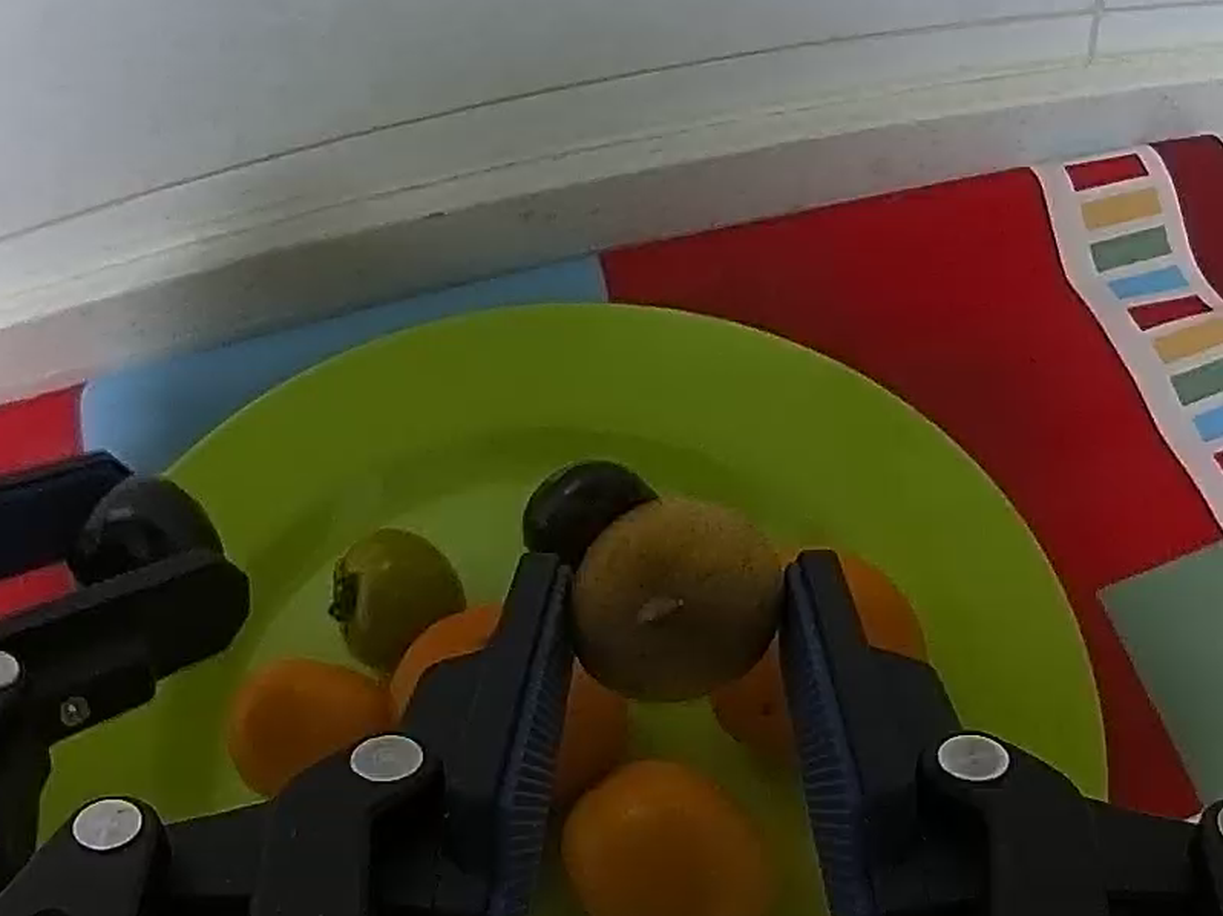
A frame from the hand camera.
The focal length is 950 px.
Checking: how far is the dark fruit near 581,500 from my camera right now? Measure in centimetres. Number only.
18.0
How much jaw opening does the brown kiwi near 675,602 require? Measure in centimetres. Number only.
2.5
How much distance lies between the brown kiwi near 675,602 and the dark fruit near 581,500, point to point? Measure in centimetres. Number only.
7.5
